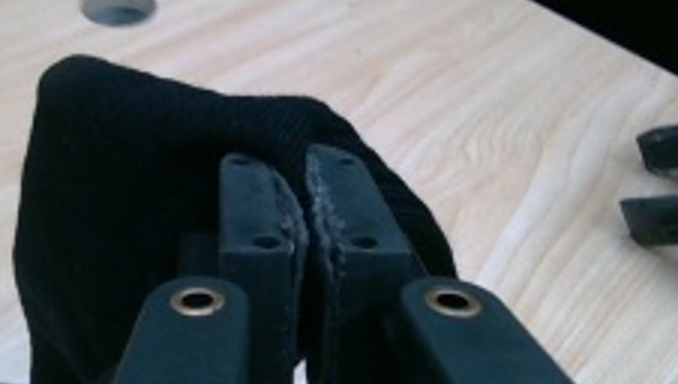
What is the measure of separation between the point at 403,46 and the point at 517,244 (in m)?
0.161

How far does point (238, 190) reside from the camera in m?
0.095

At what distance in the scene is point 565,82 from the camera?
437 millimetres

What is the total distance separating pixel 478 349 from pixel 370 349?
1.9 centimetres

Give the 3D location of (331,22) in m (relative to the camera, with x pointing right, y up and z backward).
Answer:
(-0.006, 0.113, -0.436)

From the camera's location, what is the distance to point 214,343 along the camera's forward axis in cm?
6.5

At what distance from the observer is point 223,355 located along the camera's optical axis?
0.208 feet

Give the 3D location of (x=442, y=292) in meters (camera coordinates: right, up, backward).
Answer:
(0.011, -0.011, -0.079)

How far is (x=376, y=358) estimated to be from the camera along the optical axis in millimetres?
85

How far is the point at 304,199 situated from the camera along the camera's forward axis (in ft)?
0.340

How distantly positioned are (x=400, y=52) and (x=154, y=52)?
15.7 cm

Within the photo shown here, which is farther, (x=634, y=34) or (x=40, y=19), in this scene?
(x=634, y=34)

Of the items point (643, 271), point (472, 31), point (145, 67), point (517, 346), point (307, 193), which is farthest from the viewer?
point (472, 31)

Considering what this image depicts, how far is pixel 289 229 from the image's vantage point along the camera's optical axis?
0.289ft

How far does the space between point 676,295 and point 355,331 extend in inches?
11.57

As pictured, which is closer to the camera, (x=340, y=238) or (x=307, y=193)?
(x=340, y=238)

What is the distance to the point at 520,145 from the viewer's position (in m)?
0.386

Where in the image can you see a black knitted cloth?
(112, 178)
